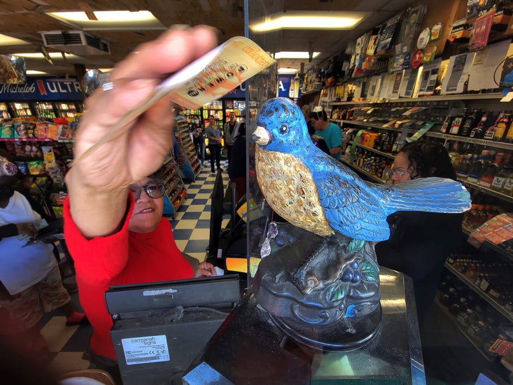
Query: Between the eyeglasses located at (149, 190) and the spot at pixel (176, 304), how far is it in millimeters? No need to be exact. Number only.
Result: 535
Query: Would you say the spot at pixel (220, 291) lies more than 1000 mm from where the camera is?
Result: No.
Query: what is distance of the eyeglasses located at (149, 190) to the camera
Report lengths in millimeters. No need to be exact. Number only.
Result: 1088
Query: Depth reading at the spot at pixel (176, 304) in millimeters? No need to be exact. Number only.
Result: 676
Query: The spot at pixel (1, 259) is how far from the camera in millimeters? No need to be exact. Number only.
Result: 1352
Query: What's the 3D distance the spot at pixel (220, 291) to the spot at pixel (511, 181) in millimeters? No need to be exact. Number only.
Result: 1454
Query: Under 620 mm from the camera, the spot at pixel (511, 181)?
Result: No.
